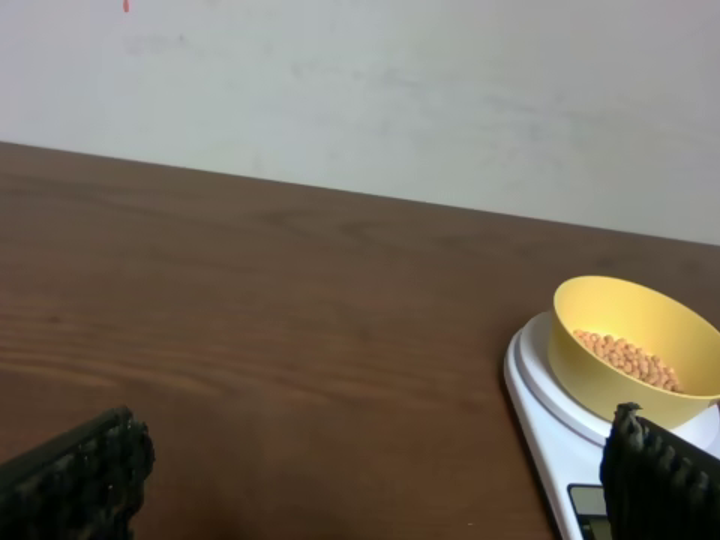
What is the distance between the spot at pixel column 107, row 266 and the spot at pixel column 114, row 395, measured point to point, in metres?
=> Somewhere around 0.144 metres.
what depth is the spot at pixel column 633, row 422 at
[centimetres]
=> I'd say 8.5 centimetres.
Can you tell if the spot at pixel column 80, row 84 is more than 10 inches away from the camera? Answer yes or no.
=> Yes.
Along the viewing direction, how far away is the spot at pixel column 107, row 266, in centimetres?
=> 40.1 centimetres, roughly.
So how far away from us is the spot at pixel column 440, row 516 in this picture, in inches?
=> The spot at pixel column 440, row 516 sits about 10.4 inches away.
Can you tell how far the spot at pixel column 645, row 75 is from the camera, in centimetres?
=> Depth: 55.3 centimetres.
